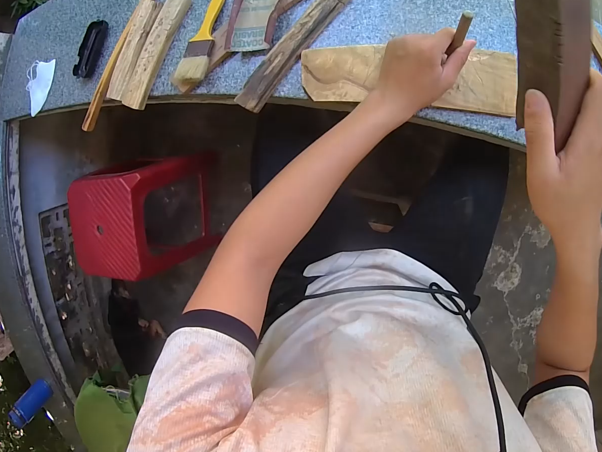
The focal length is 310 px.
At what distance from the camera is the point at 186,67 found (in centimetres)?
37.6

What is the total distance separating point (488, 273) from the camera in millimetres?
1094

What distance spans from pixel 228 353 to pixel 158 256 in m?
0.633

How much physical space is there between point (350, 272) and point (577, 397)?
14.32 inches

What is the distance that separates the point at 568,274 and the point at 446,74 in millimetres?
260

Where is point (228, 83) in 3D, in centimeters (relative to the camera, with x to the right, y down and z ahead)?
(-11.4, -21.0, 41.8)

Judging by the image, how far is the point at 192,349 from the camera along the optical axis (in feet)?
0.802

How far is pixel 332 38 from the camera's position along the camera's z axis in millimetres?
383

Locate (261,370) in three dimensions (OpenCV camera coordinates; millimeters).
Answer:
(-62, 201, 402)

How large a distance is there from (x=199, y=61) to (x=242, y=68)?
67 millimetres

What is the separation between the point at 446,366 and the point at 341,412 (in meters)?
0.140

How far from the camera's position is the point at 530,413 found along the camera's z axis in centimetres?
23.9

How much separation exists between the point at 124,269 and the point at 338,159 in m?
0.680

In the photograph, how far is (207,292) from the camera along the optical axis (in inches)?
12.00

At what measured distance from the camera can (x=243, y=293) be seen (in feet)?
0.993

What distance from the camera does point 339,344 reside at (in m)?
0.328

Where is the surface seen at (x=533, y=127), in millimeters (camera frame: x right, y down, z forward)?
(160, -73, 164)

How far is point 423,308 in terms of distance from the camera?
15.10 inches
